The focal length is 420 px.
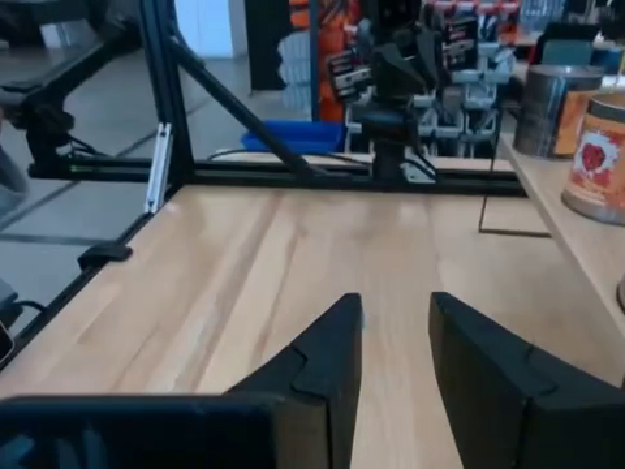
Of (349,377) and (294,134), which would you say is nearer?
(349,377)

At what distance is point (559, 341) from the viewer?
39.9 cm

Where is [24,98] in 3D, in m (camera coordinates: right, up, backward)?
(-0.461, 0.219, -0.716)

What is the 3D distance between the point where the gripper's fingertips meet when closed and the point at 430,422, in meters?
0.272

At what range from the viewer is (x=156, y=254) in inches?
22.68

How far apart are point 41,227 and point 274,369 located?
2.870m

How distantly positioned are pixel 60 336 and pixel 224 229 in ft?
0.807

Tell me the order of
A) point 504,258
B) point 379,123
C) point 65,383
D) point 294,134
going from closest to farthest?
point 65,383 < point 504,258 < point 379,123 < point 294,134

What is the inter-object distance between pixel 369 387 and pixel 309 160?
57.1 centimetres

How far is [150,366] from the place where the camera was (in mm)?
404

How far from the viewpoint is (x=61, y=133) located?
30.82 inches

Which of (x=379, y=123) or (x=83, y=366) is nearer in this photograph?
(x=83, y=366)

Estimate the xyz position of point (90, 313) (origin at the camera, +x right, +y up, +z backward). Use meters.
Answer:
(-0.239, -0.085, -0.476)

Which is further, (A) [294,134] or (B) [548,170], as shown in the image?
(A) [294,134]

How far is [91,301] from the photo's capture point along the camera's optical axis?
494 millimetres

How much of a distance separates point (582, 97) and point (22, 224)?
9.456 ft

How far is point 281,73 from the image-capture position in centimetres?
288.9

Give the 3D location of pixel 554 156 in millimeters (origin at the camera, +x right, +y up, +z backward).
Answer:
(264, 85, -431)

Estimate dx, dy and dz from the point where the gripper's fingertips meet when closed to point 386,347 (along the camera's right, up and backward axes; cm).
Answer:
(5.2, -9.3, -30.1)

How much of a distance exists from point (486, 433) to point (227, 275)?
478mm

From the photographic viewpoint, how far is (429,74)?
43.2 centimetres

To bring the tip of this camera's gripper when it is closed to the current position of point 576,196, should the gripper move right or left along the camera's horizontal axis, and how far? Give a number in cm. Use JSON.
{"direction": "right", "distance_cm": 19.7}

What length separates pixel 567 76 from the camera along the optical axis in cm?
39.3

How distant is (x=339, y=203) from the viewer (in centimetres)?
68.9

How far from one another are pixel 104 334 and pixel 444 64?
1.564 feet

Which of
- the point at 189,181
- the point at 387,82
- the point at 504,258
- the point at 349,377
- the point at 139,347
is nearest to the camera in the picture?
the point at 349,377

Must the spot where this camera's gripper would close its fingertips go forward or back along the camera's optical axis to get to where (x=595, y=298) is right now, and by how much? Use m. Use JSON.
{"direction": "forward", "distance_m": 0.130}
